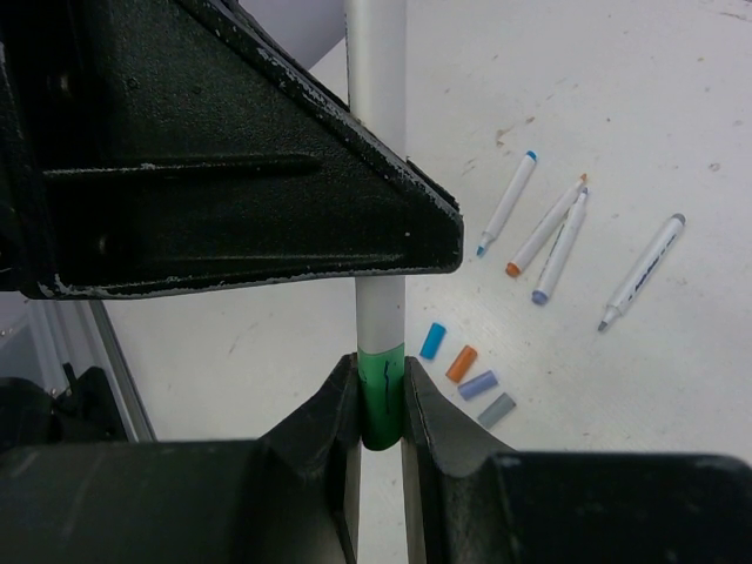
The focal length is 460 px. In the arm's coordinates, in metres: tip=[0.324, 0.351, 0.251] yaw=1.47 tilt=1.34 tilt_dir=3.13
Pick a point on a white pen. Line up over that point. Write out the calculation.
White pen: pixel (653, 253)
Going straight down, the gripper lands at: (381, 344)
Error right in the picture ~ 0.135 m
Error up in the picture ~ 0.128 m
Picture right, in the arm's axes = (cos(yaw), sin(yaw)) = (cos(1.47), sin(1.47)) = (0.101, 0.995)
Picture up, in the arm's axes = (-sin(yaw), cos(yaw)) = (-0.995, 0.101)
Move = error right * picture right + error up * picture up = 0.135 * (0.101, 0.995) + 0.128 * (-0.995, 0.101) = (-0.114, 0.147) m
Goal = tip + move = (0.324, 0.351) + (-0.114, 0.147) = (0.210, 0.498) m
Length of the move = sqrt((-0.114)**2 + 0.147**2) = 0.186 m
Lined up before moving (within 0.02 m)? 0.186 >= 0.02, so no
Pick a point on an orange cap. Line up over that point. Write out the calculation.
Orange cap: pixel (465, 357)
Going straight down, the gripper lands at: (381, 344)
Error right in the picture ~ -0.017 m (measured in the arm's xy plane; from this camera angle, the point appears right of the landing spot)
Error up in the picture ~ 0.064 m (measured in the arm's xy plane; from this camera angle, the point appears below the landing spot)
Picture right, in the arm's axes = (cos(yaw), sin(yaw)) = (cos(1.47), sin(1.47)) = (0.101, 0.995)
Picture up, in the arm's axes = (-sin(yaw), cos(yaw)) = (-0.995, 0.101)
Move = error right * picture right + error up * picture up = -0.017 * (0.101, 0.995) + 0.064 * (-0.995, 0.101) = (-0.065, -0.010) m
Goal = tip + move = (0.324, 0.351) + (-0.065, -0.010) = (0.259, 0.341) m
Length of the move = sqrt((-0.065)**2 + (-0.010)**2) = 0.066 m
Lined up before moving (within 0.02 m)? 0.066 >= 0.02, so no
